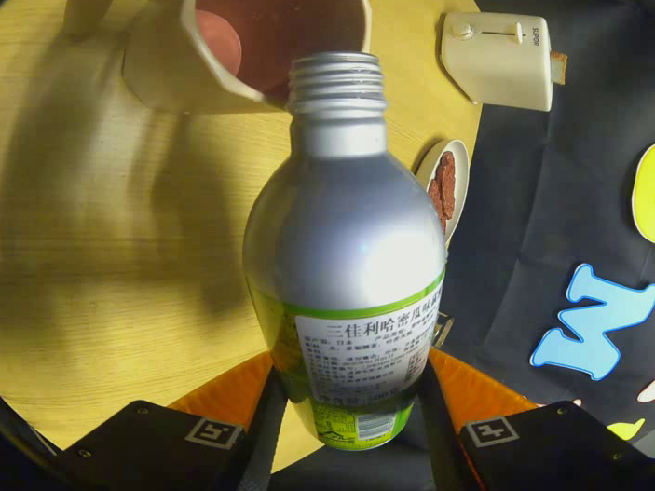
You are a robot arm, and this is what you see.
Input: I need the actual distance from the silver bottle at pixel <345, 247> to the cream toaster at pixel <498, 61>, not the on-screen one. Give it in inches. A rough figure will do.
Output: 16 in
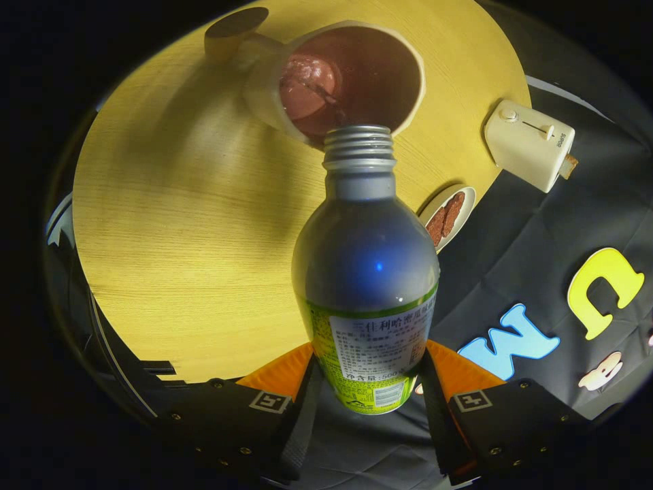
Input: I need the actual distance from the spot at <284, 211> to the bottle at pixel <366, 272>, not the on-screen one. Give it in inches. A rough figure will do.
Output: 9 in
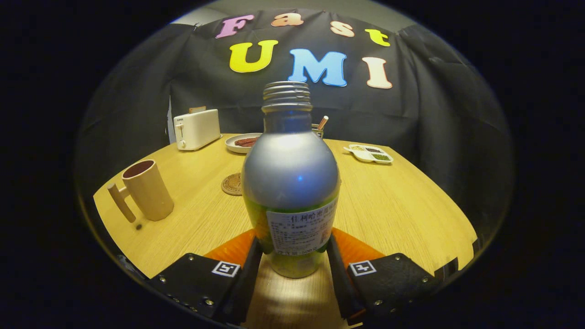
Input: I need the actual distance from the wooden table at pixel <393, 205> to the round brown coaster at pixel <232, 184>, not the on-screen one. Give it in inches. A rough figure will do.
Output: 14 in
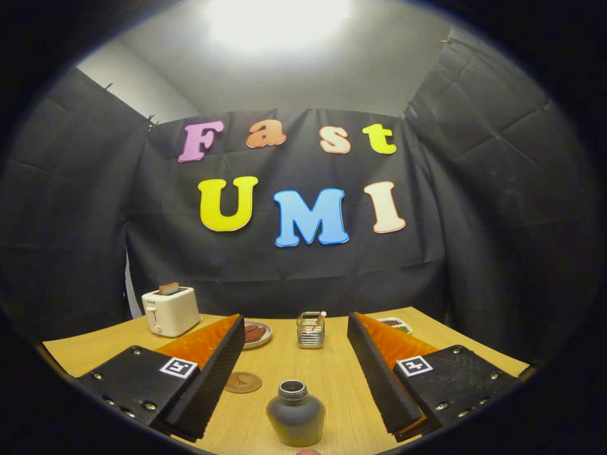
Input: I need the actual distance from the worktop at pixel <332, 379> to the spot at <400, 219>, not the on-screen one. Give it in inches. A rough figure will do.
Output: 31 in
